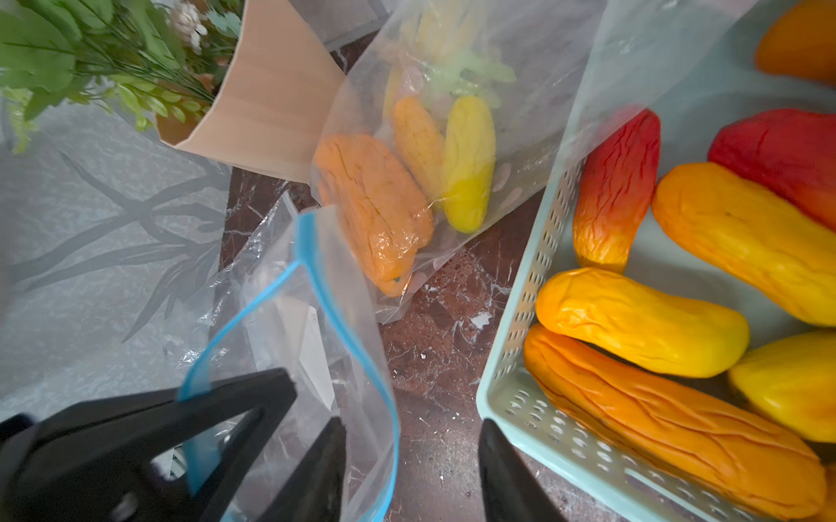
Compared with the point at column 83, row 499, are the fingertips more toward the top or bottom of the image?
The fingertips are nearer the top of the image than the point at column 83, row 499.

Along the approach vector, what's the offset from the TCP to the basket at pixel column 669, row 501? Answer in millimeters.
38 millimeters along the approach axis.

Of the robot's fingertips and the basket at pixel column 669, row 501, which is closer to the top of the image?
The robot's fingertips are nearer the top of the image than the basket at pixel column 669, row 501.

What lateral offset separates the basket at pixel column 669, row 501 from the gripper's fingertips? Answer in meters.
Close to 0.158 meters right.

